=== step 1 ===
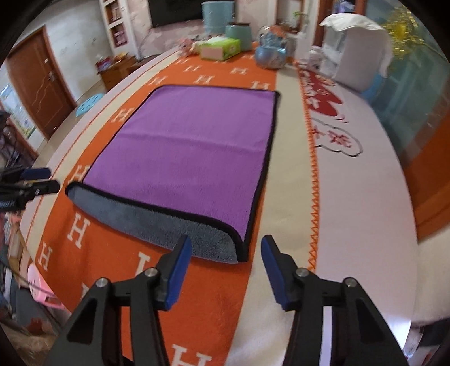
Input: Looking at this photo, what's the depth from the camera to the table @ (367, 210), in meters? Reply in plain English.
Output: Around 0.20 m.
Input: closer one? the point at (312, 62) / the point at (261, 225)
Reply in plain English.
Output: Going with the point at (261, 225).
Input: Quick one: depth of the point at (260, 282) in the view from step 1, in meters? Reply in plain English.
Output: That's 0.16 m.
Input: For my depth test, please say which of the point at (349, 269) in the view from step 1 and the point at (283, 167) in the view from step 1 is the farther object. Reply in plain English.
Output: The point at (283, 167) in the view from step 1 is farther.
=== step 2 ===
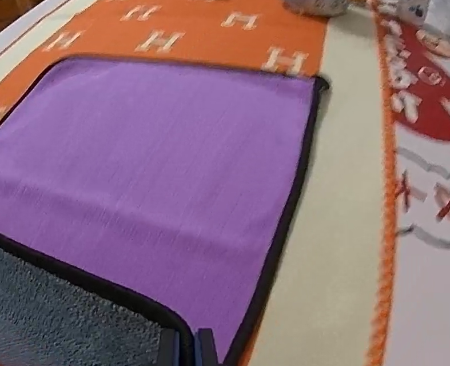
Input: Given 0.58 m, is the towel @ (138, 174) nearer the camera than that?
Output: yes
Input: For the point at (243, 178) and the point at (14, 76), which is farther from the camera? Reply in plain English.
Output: The point at (14, 76) sits farther back.
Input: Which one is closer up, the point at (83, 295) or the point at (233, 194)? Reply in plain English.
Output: It looks like the point at (83, 295) is nearer.
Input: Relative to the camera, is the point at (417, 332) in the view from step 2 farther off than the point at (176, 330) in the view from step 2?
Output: yes
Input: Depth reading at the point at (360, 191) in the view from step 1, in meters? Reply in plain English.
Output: Depth: 0.21 m.
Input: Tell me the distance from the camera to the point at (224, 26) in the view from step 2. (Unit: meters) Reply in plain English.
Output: Looks like 0.41 m.
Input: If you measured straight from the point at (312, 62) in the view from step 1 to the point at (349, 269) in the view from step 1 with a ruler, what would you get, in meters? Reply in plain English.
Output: About 0.61 m.
